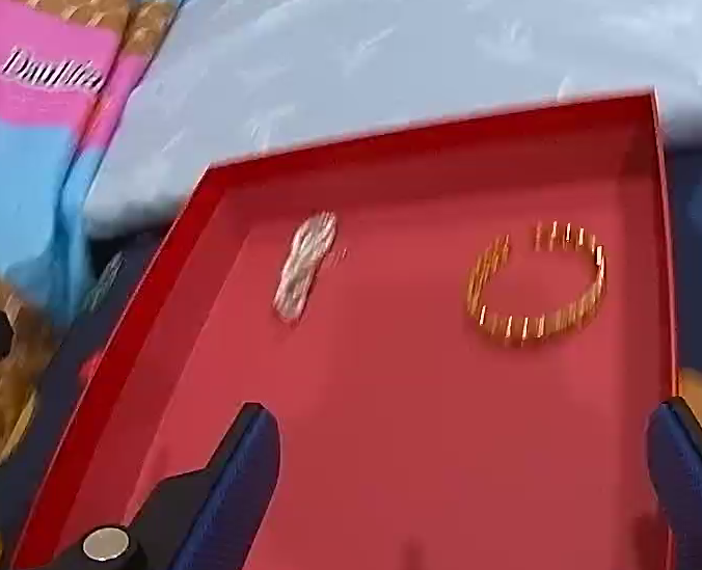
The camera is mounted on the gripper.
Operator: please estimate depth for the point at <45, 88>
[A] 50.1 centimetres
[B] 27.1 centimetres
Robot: A
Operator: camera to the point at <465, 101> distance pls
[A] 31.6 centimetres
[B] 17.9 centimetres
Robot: A
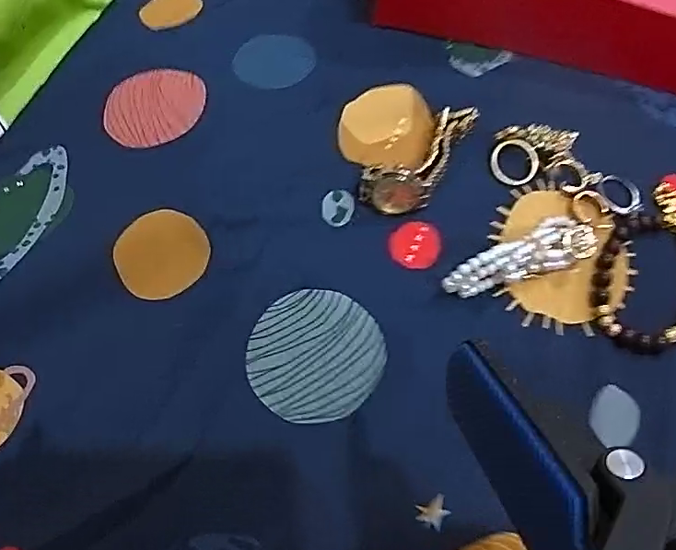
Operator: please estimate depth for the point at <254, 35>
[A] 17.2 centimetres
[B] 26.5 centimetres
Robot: B
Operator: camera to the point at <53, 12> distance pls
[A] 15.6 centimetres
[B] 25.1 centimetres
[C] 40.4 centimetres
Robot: B
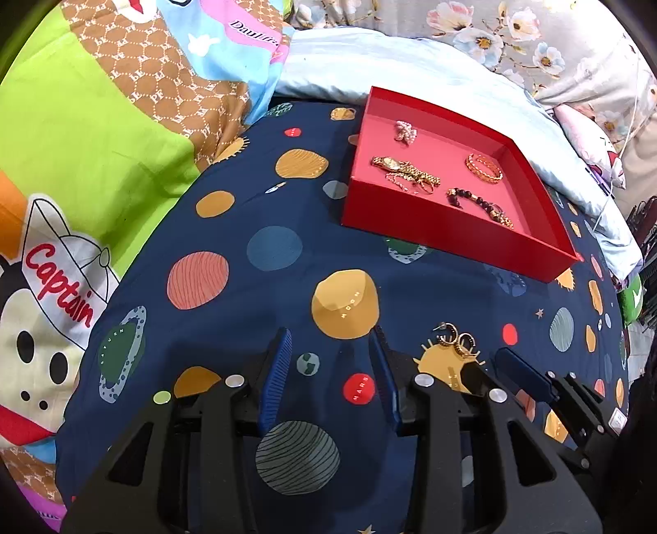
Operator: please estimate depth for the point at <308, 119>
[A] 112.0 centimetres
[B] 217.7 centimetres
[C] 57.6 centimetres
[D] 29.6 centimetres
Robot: D
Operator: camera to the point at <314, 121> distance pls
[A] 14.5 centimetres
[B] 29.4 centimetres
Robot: B
